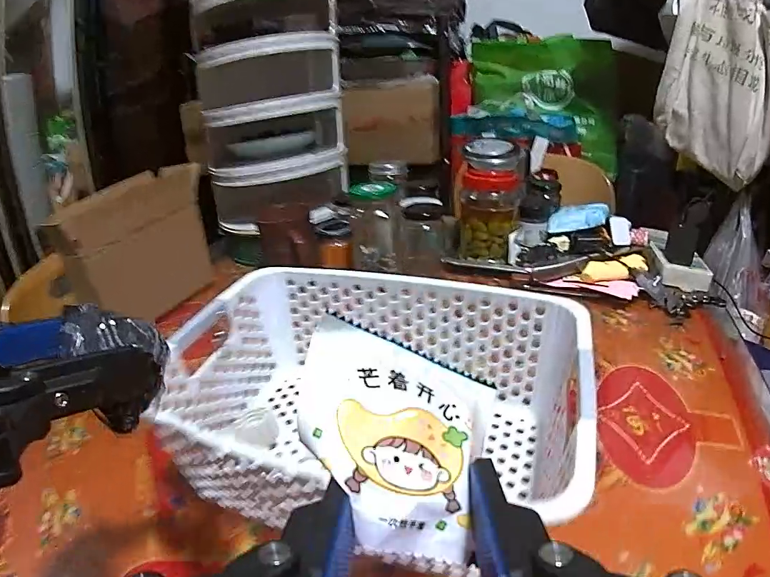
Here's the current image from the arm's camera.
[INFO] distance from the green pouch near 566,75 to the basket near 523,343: 34 inches
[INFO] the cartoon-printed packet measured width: 2 inches
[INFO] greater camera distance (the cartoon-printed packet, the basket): the basket
